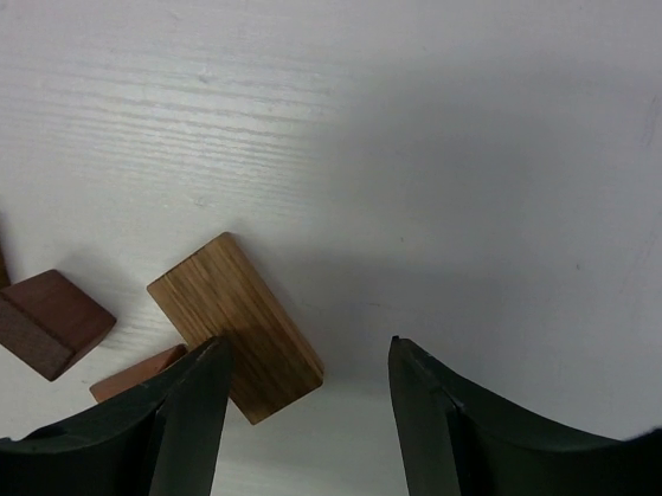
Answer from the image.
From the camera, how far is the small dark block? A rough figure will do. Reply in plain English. I'd estimate 14 cm.
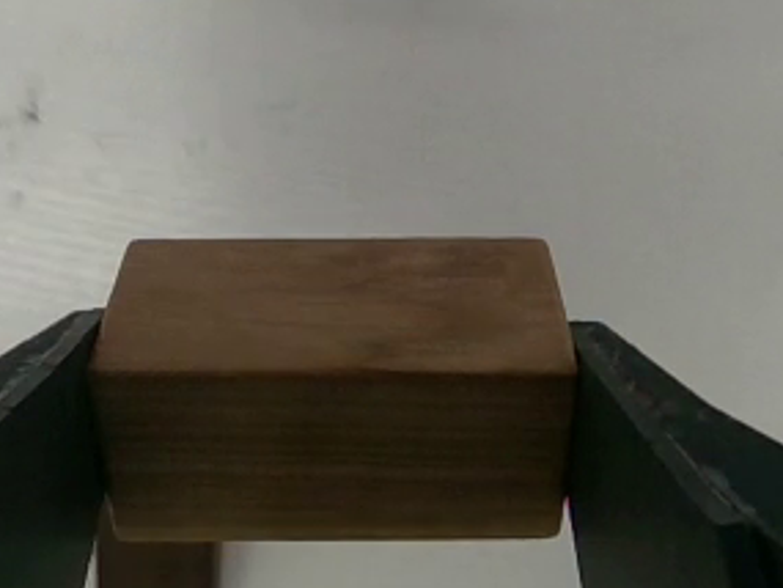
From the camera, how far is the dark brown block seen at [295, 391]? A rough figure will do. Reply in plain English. I'd estimate 13 cm.
